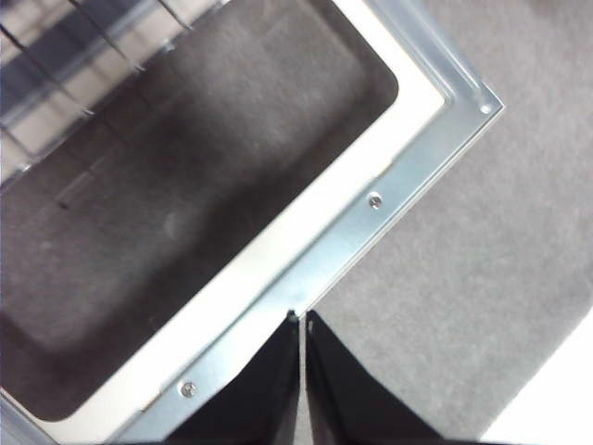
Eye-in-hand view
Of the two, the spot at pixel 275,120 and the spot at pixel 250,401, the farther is the spot at pixel 275,120.
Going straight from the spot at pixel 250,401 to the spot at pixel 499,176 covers 24 cm.
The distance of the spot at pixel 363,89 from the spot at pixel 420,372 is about 17 cm.
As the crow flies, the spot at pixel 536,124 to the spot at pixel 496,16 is 7 cm.
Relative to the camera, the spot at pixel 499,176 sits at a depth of 26 cm.
